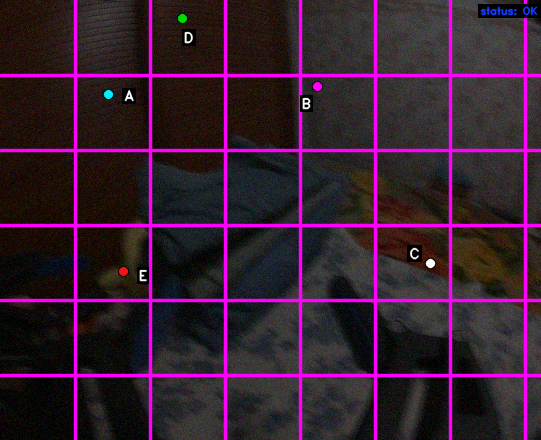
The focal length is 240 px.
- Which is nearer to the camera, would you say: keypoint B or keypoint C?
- Pretty sure it's keypoint C.
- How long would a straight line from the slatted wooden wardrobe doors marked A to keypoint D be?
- About 37.5 centimetres apart.
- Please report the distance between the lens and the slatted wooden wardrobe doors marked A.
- 51.0 centimetres.
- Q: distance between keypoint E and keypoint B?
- It's about 202.3 centimetres.
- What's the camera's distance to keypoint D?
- Approximately 54.8 centimetres.
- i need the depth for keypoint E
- The camera is 53.1 centimetres from keypoint E.
